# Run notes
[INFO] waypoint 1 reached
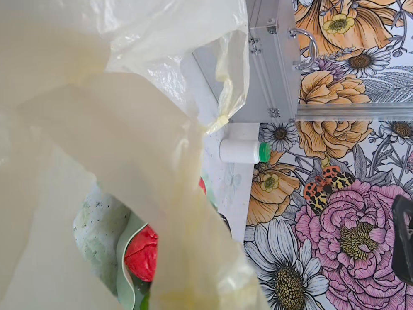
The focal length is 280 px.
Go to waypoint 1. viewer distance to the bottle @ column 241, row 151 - 61 centimetres
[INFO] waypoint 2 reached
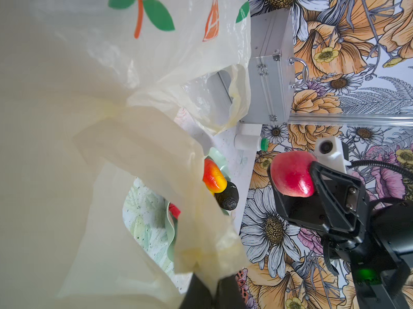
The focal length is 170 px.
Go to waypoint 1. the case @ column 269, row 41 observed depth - 43 centimetres
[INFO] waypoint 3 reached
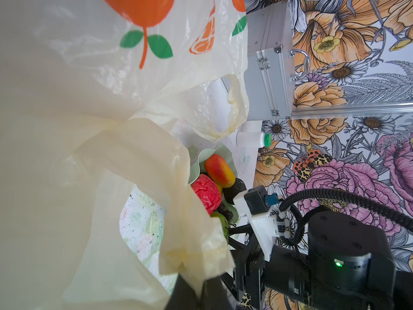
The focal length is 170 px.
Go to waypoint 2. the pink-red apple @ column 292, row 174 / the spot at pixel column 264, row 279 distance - 72 centimetres
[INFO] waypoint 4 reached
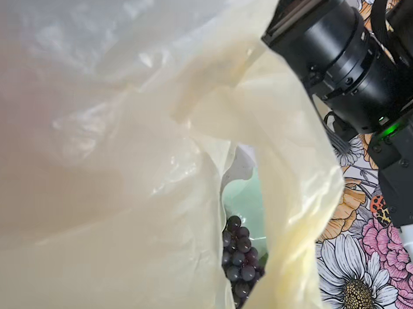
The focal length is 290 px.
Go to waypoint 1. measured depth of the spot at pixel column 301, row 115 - 96 centimetres
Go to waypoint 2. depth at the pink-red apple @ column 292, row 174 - 20 centimetres
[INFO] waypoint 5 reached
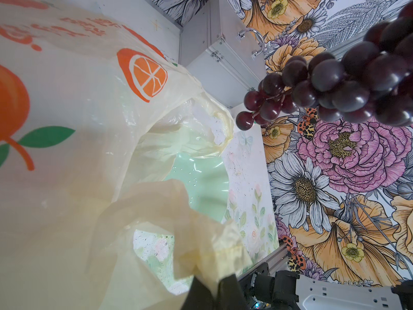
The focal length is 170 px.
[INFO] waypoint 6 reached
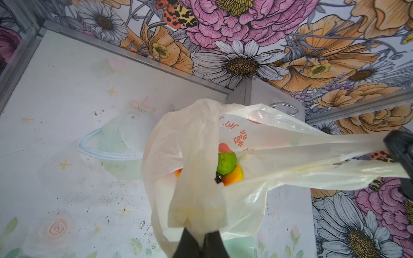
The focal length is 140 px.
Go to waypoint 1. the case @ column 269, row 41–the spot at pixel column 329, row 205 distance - 58 centimetres
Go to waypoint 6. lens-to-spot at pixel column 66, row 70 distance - 41 centimetres
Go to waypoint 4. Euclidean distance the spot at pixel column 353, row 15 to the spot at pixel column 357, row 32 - 1 centimetre
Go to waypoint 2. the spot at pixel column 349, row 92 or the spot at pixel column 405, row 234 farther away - the spot at pixel column 349, row 92
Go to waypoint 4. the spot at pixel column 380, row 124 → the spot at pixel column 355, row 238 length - 70 centimetres
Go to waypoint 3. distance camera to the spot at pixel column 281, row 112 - 55 centimetres
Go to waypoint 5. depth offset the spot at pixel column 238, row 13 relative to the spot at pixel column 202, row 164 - 13 centimetres
